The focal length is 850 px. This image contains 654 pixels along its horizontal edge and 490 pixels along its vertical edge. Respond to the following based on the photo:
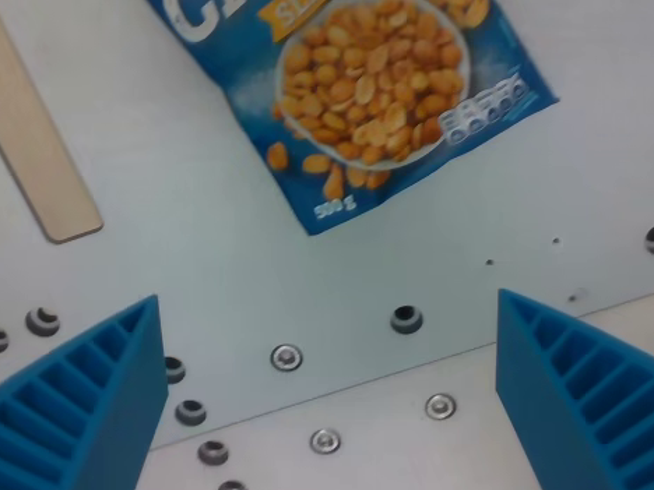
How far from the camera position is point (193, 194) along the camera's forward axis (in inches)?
17.06

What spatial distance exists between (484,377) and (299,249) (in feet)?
0.432

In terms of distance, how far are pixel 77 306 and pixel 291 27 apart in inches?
7.67

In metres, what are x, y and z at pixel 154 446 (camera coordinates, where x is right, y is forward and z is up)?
(-0.100, 0.492, -0.117)

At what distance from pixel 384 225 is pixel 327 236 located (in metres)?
0.031

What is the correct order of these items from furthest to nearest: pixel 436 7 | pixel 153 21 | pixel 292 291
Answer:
1. pixel 292 291
2. pixel 153 21
3. pixel 436 7

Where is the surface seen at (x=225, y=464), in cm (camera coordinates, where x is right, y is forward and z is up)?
(-6.0, 50.0, -13.0)

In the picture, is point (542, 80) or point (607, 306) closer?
point (542, 80)

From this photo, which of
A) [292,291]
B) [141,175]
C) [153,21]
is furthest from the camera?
[292,291]

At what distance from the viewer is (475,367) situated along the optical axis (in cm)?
48.0

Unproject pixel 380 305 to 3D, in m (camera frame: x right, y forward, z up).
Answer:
(0.029, 0.462, -0.033)

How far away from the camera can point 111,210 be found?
43.6 cm

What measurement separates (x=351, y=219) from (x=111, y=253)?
0.418 ft

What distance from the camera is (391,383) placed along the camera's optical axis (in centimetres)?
48.2

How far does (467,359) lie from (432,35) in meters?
0.190

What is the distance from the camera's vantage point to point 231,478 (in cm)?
50.4

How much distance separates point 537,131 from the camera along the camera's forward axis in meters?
0.427

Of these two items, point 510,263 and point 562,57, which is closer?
point 562,57

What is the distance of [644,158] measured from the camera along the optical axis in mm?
435

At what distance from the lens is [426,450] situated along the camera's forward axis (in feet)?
1.642

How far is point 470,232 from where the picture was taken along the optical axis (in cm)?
44.7

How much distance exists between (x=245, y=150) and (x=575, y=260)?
185 millimetres

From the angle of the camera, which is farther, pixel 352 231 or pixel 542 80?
pixel 352 231
